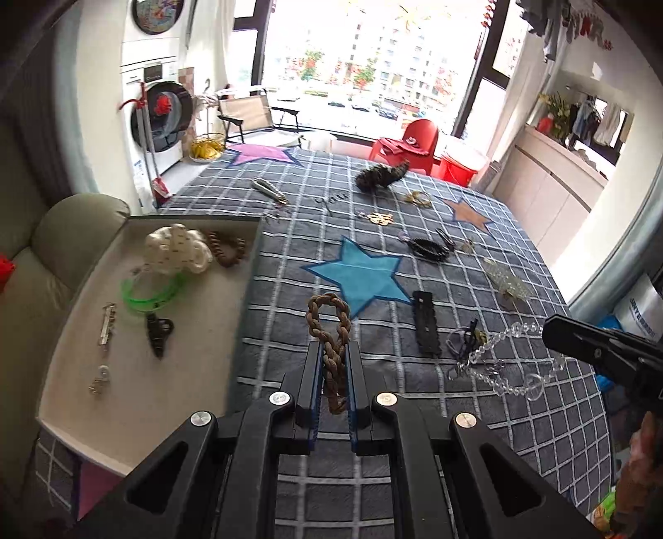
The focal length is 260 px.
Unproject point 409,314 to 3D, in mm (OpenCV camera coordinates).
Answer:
(84, 35, 277)

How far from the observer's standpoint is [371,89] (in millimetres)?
1619

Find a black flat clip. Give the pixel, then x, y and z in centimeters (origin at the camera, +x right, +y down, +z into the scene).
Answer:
(427,328), at (10.2, 4.9, 26.5)

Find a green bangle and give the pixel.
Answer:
[151,294]

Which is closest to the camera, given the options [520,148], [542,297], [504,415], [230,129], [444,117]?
[504,415]

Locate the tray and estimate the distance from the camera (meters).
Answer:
[166, 415], 0.159 meters

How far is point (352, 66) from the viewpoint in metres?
1.477

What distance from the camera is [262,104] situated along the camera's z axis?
1.412 meters

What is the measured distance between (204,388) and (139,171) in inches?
55.31

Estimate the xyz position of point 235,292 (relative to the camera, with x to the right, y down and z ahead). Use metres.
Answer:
(-0.103, 0.009, 0.255)

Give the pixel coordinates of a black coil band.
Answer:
(429, 249)

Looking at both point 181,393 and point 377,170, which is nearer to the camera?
point 181,393

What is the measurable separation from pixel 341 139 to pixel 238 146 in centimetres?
163.8

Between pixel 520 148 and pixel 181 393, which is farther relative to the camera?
pixel 520 148

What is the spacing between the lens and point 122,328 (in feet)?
0.642

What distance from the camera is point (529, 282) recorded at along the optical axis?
1.216ft

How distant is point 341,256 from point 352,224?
0.077m

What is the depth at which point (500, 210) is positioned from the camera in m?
0.560

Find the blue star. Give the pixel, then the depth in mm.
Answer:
(361,278), 303 mm

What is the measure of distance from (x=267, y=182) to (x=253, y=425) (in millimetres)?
425

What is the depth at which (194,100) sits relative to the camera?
1.230 meters

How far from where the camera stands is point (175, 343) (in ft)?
0.666

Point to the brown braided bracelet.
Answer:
[330, 328]
